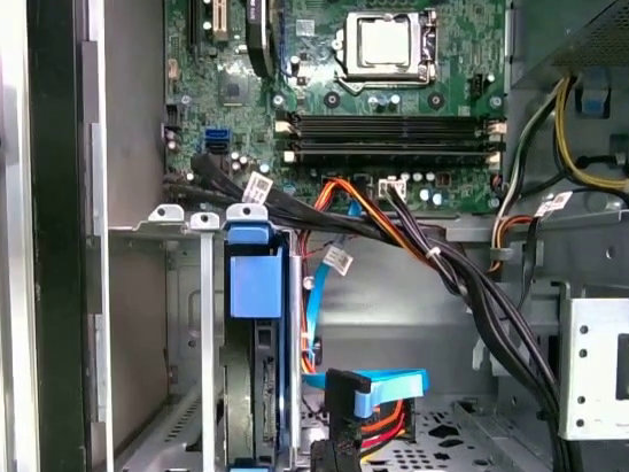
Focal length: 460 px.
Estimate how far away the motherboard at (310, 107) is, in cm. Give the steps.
Real size ≈ 24.1 cm
Edges: (167, 107), (504, 107)
Apparent size = 504 − 167 = 337 px
Distance = focal length × real size ÷ apparent size = 460 × 24.1 ÷ 337 = 32.9 cm
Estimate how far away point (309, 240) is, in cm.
29.1
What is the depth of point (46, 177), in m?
0.173
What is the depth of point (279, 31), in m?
0.296
